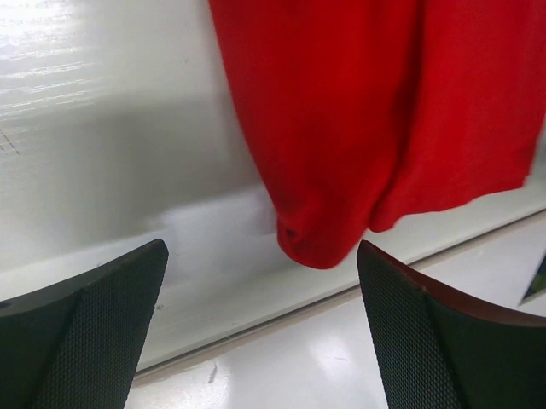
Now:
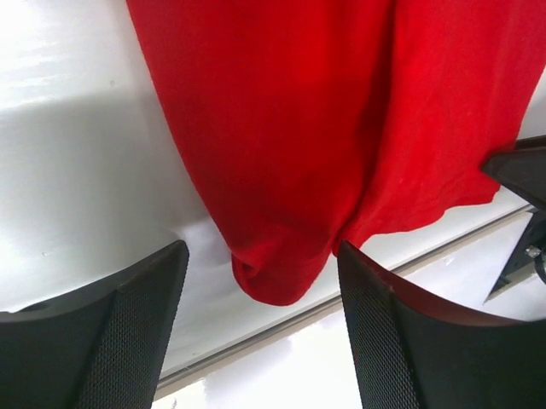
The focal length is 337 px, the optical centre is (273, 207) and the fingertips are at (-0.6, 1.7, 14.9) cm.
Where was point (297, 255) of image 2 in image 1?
[337, 224]
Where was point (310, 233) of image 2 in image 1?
[347, 205]
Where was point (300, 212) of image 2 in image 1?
[339, 184]
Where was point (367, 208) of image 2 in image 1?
[401, 182]
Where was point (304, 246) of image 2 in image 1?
[343, 217]
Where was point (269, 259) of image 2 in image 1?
[310, 227]
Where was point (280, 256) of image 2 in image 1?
[321, 224]
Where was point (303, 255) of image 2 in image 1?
[342, 224]
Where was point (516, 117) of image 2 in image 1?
[542, 103]
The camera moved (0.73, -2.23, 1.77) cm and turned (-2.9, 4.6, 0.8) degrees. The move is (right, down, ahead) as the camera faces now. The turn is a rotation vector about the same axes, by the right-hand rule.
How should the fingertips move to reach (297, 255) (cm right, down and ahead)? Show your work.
Same point in image 1: (337, 224)
Lens distortion: small
With the camera's turn undone = (337, 224) rotated by (2.9, -4.6, -0.8) degrees = (309, 206)
Disparity in y = 206 - 255 = -49 px
Pixels from centre = 206 - 207 = -1 px
Depth = (focal length · move down - pixels from centre · move ahead) / disparity = (337 · (-2.23) - (-1) · 1.77) / (-49) = (-751.51 - (-1.77)) / (-49) = -749.74 / (-49) = 15.3 cm
Right of the camera = (x - centre x) · depth / focal length = (297 - 273) · 15.3 / 337 = 1.1 cm
Down from the camera = (y - centre y) · depth / focal length = (255 - 207) · 15.3 / 337 = 2.2 cm
Offset = (right, down, depth) - fingertips = (1.1, 2.2, 15.3) - (-0.6, 1.7, 14.9) = (1.7, 0.5, 0.4) cm
Between the fingers? yes
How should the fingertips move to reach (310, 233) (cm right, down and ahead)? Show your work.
Same point in image 1: (347, 205)
Lens distortion: small
With the camera's turn undone = (347, 205) rotated by (2.9, -4.6, -0.8) degrees = (319, 187)
Disparity in y = 187 - 233 = -46 px
Pixels from centre = 187 - 207 = -20 px
Depth = (focal length · move down - pixels from centre · move ahead) / disparity = (337 · (-2.23) - (-20) · 1.77) / (-46) = (-751.51 - (-35.4)) / (-46) = -716.11 / (-46) = 15.6 cm
Right of the camera = (x - centre x) · depth / focal length = (310 - 273) · 15.6 / 337 = 1.7 cm
Down from the camera = (y - centre y) · depth / focal length = (233 - 207) · 15.6 / 337 = 1.2 cm
Offset = (right, down, depth) - fingertips = (1.7, 1.2, 15.6) - (-0.6, 1.7, 14.9) = (2.3, -0.5, 0.7) cm
Between the fingers? maybe
